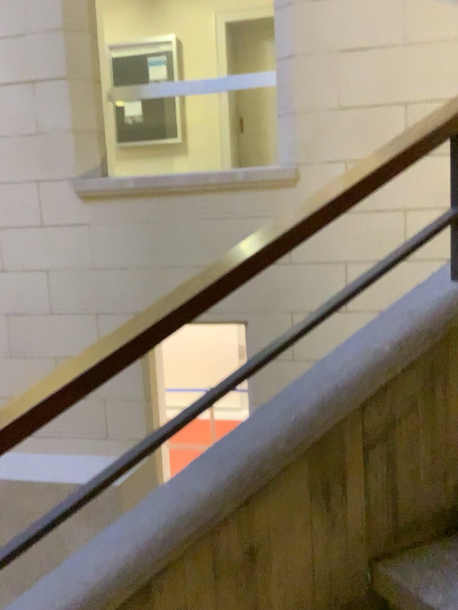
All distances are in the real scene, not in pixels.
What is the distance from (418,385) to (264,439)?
0.41 m

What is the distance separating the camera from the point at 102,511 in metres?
1.59

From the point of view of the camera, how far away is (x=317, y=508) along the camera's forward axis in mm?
1559

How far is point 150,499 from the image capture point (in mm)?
1556

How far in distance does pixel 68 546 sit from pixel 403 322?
0.99m

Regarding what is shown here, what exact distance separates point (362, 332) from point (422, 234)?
29 centimetres

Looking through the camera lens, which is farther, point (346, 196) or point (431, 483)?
point (431, 483)

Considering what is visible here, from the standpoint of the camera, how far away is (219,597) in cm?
146

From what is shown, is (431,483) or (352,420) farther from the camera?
(431,483)

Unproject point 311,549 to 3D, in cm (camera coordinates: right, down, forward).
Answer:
(19, 56, 157)

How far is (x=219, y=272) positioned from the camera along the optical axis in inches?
57.5

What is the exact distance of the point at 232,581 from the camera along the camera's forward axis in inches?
58.0

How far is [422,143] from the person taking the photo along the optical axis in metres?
1.68

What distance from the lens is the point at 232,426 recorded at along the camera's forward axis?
1721mm

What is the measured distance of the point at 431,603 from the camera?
4.82ft

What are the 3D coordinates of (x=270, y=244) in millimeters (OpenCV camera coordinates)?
(90, -133, 1484)

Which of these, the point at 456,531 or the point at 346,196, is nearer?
the point at 346,196

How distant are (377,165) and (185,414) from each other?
740mm

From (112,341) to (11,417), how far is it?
24 centimetres

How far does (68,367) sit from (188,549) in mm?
462

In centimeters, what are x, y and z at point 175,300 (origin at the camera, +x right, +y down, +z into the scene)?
(-11, -1, 142)
